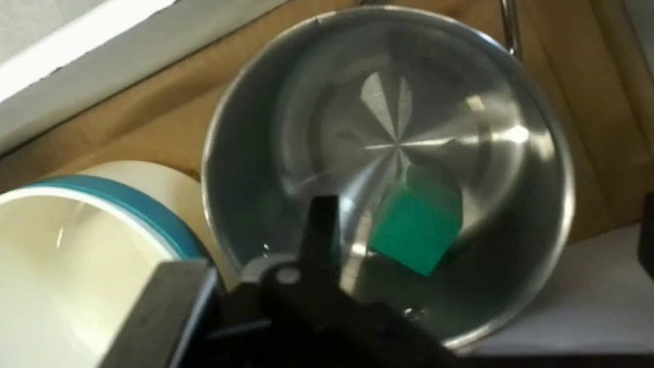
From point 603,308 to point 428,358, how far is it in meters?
0.124

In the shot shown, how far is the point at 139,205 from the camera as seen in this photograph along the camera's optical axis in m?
0.233

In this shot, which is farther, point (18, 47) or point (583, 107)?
point (18, 47)

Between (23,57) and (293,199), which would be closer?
(23,57)

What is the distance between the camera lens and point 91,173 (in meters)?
0.254

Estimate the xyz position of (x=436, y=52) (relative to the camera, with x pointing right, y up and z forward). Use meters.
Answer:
(0.042, 0.050, 0.220)

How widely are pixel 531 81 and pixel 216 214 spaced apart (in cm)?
12.0

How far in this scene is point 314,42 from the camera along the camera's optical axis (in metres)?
0.211

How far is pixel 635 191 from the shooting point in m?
0.227

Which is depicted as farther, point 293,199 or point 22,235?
point 22,235

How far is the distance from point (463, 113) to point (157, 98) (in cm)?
14.1

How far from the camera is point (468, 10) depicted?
0.230 m

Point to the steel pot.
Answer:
[316,98]

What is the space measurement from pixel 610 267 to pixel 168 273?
16.2 centimetres

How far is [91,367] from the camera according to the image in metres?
0.310

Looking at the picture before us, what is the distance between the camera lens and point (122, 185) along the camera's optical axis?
241mm

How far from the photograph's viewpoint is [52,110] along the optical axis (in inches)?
10.45

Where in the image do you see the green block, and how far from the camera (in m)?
[417,222], 0.234 m

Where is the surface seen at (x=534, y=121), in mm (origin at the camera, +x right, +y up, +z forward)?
(73, 22, 202)
